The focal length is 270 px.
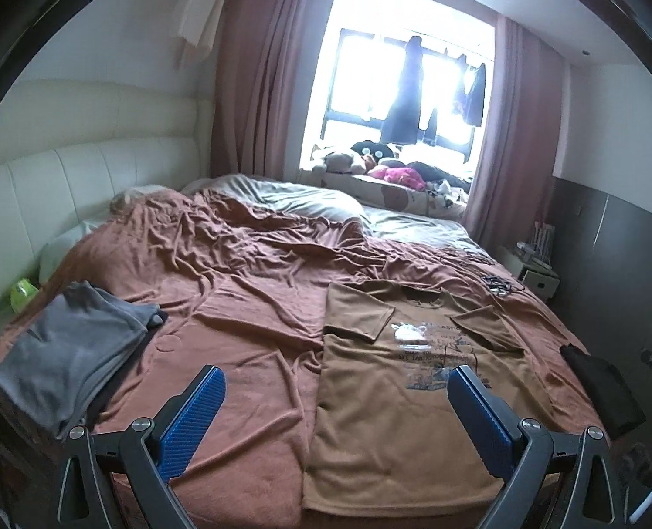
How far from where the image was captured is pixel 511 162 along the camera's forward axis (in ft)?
4.66

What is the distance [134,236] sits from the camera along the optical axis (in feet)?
2.02

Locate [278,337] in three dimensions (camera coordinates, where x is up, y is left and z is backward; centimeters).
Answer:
(-13.8, 9.1, -49.3)

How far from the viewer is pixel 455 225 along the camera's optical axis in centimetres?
161.9

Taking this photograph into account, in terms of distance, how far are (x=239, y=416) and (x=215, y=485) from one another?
0.12 m

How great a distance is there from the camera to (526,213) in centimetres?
156.5

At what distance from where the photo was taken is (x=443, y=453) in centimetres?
29.3

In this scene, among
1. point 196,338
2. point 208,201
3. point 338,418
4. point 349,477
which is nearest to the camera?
point 349,477

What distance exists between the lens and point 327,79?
1.69 meters

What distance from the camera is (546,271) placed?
1397mm

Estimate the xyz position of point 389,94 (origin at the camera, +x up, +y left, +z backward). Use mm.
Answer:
(1396, -498, -1816)

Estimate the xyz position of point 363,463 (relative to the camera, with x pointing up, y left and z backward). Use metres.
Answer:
(-0.260, -0.048, -0.280)

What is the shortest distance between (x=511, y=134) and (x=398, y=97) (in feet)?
2.79

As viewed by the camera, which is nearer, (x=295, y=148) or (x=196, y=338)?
(x=196, y=338)

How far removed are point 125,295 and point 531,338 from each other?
1.11 metres

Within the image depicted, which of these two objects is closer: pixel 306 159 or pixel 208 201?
pixel 208 201

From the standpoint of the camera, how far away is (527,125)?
130.2 centimetres

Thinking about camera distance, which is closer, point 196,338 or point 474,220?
point 196,338

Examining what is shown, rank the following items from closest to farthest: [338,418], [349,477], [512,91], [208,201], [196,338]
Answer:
1. [349,477]
2. [338,418]
3. [196,338]
4. [208,201]
5. [512,91]

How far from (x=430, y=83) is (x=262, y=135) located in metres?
1.41

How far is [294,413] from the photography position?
33.9 centimetres

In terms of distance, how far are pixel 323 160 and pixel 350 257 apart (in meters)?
1.12

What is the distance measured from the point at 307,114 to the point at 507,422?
60.91 inches
